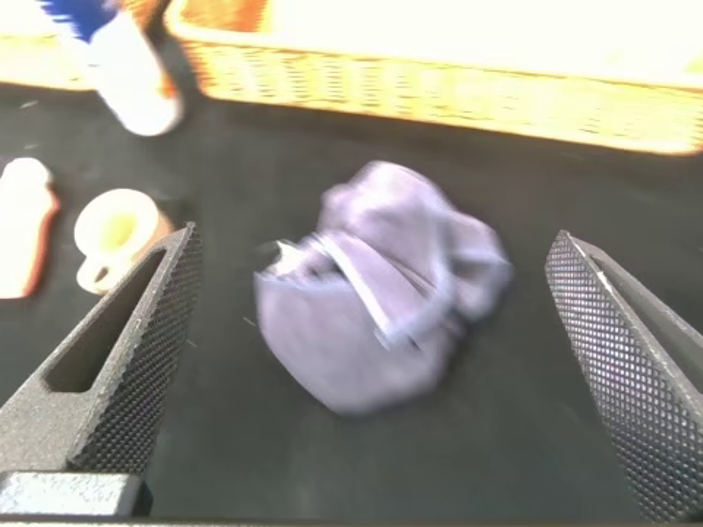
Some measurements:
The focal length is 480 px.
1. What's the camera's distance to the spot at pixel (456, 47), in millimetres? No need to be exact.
roughly 389 mm
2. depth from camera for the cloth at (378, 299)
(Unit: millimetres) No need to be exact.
roughly 255 mm
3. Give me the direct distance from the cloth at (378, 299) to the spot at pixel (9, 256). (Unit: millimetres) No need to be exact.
roughly 282 mm
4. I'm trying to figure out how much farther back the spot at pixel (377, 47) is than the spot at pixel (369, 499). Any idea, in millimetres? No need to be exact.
roughly 53 mm
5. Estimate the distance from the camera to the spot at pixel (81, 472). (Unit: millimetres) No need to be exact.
roughly 72 mm
